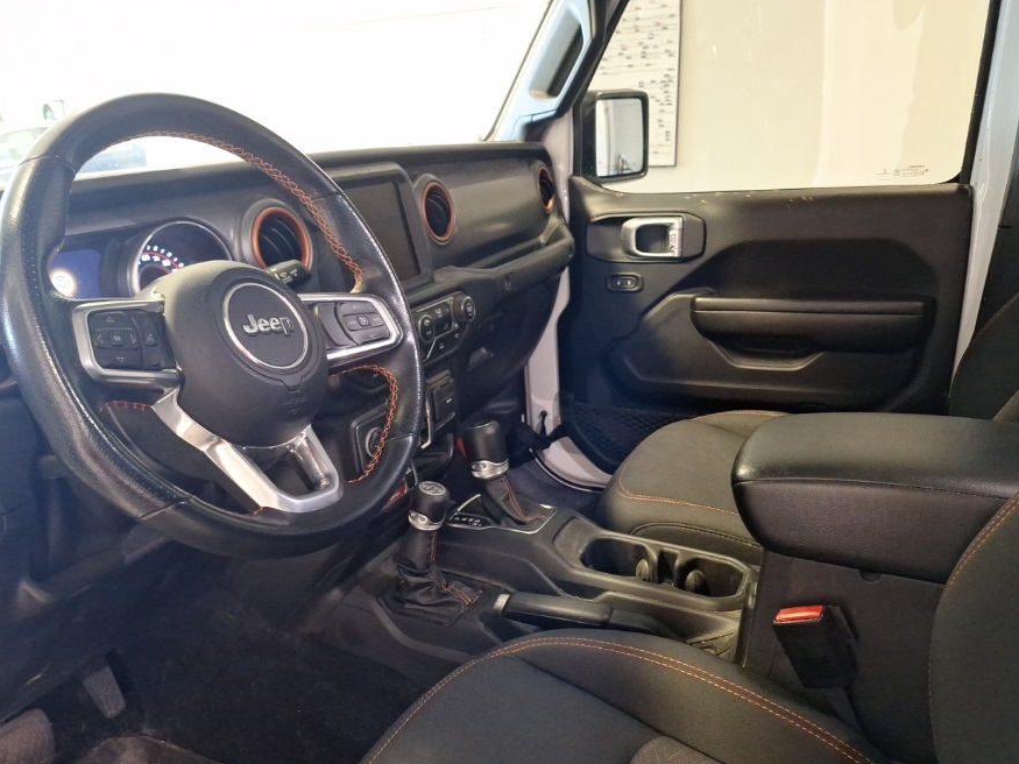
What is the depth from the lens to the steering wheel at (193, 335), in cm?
64.5
